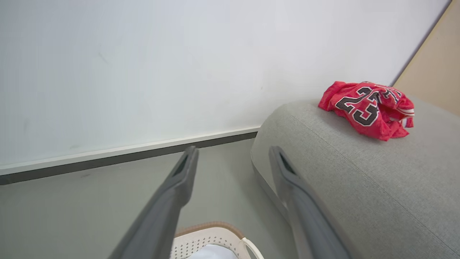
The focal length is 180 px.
- Do you know how wide the red jersey at x=363, y=108 is?
a. 18.5cm b. 29.7cm c. 11.5cm
- c
- Could you tell me how long the red jersey at x=363, y=108 is in the real world?
a. 37.9cm b. 13.7cm c. 8.2cm d. 22.7cm
- d
